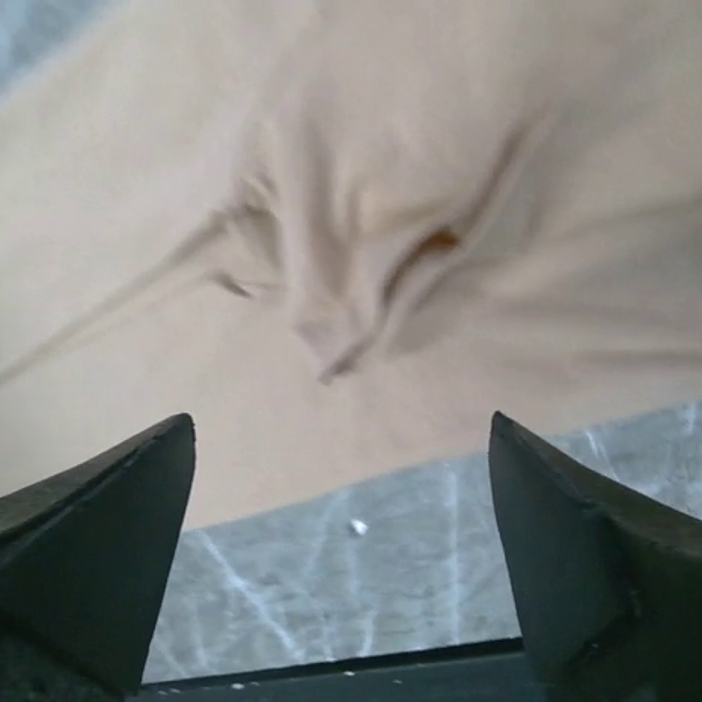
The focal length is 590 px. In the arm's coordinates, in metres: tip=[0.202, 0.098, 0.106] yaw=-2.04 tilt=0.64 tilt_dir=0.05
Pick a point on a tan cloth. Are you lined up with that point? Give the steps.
Tan cloth: at (621, 157)
Going straight down, the gripper lands at: (436, 326)
Gap right in the image ≈ 0.061 m
Gap up in the image ≈ 0.065 m
Image right, in the arm's axes = (cos(yaw), sin(yaw)) = (cos(-2.04), sin(-2.04)) = (-0.452, -0.892)
Image up, in the arm's axes = (-sin(yaw), cos(yaw)) = (0.892, -0.452)
Move = gap right · image right + gap up · image up = 0.061 · (-0.452, -0.892) + 0.065 · (0.892, -0.452) = (0.030, -0.084) m
Goal = tip + move = (0.202, 0.098) + (0.030, -0.084) = (0.232, 0.014) m
Distance to move = √(0.030² + (-0.084)²) = 0.089 m
Lined up (within 0.02 m)? 0.089 ≥ 0.02, so no
